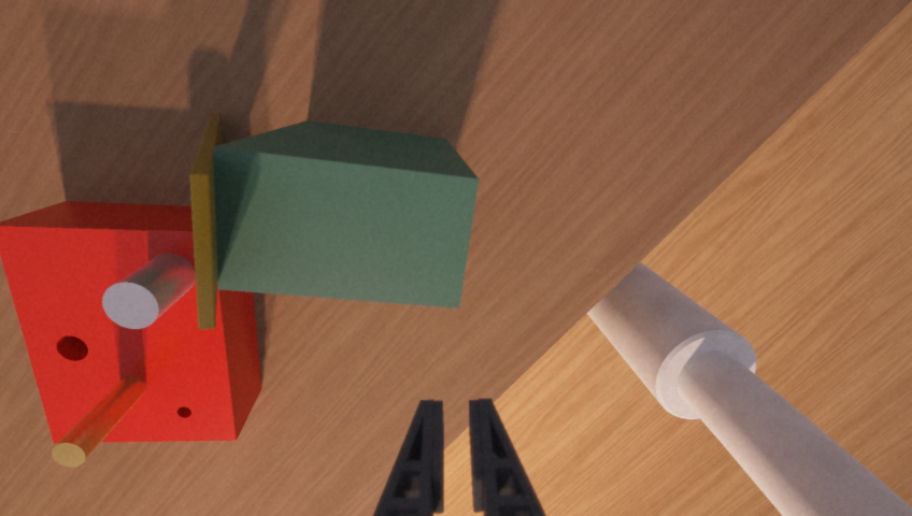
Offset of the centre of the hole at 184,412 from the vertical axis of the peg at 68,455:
1.4 inches
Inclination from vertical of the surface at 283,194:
90 deg
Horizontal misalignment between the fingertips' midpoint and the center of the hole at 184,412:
8.1 inches
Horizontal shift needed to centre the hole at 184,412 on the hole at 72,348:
3.0 inches
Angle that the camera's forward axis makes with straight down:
21 deg
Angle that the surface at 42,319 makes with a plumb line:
90 deg
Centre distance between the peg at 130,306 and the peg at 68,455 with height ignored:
3.4 inches
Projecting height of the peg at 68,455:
2.4 inches
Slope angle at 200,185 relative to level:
19 deg
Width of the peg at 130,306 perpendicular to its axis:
1.0 inches
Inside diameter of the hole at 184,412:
0.4 inches
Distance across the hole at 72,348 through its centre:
0.7 inches
